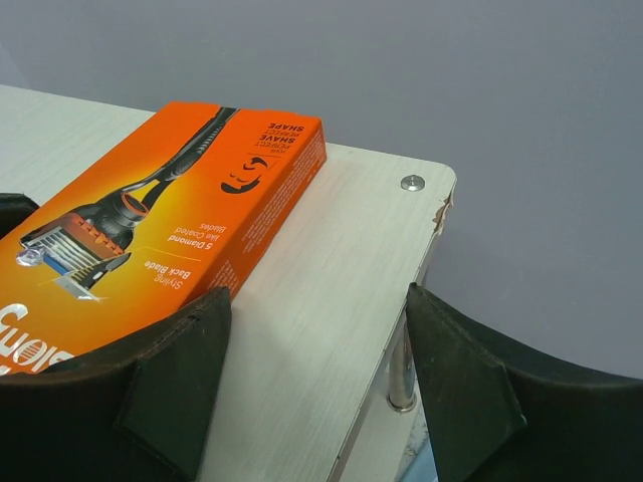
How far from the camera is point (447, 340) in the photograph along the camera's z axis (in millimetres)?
102

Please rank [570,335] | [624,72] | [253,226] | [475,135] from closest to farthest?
[253,226] → [624,72] → [475,135] → [570,335]

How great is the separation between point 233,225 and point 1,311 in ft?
0.288

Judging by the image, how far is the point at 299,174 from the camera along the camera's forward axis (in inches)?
7.46

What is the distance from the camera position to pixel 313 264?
6.59 inches

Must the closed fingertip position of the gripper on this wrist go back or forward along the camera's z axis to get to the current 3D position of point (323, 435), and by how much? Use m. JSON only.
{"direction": "back", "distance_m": 0.027}

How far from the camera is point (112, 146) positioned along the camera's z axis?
0.841ft

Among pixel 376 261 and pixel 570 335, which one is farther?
pixel 570 335

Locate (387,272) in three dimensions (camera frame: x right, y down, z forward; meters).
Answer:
(0.026, 0.011, 0.160)

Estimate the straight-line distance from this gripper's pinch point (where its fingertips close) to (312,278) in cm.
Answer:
1.5

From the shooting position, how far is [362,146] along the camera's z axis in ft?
1.079

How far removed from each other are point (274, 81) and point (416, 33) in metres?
0.134

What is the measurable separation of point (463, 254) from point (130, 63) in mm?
405

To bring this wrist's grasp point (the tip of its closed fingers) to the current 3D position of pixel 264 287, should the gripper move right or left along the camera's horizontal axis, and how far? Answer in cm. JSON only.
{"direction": "left", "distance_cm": 2.2}

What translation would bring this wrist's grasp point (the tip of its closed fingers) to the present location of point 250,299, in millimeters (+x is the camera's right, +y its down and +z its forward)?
(-27, 3, 11)

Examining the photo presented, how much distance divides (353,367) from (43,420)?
98 mm

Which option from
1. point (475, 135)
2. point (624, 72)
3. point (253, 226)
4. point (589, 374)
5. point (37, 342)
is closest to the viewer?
point (589, 374)

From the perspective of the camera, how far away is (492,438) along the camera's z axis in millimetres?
75

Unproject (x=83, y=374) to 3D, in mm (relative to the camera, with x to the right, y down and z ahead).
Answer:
(-42, 23, 68)

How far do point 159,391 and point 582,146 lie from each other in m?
0.251

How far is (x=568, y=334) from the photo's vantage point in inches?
12.68

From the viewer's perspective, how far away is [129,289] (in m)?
0.141

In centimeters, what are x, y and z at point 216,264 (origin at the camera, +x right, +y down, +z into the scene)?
(-3.9, 0.7, 14.7)

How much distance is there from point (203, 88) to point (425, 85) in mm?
236

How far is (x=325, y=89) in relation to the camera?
307 mm

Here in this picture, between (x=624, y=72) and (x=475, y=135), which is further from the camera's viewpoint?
(x=475, y=135)

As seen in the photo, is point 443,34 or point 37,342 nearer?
point 37,342
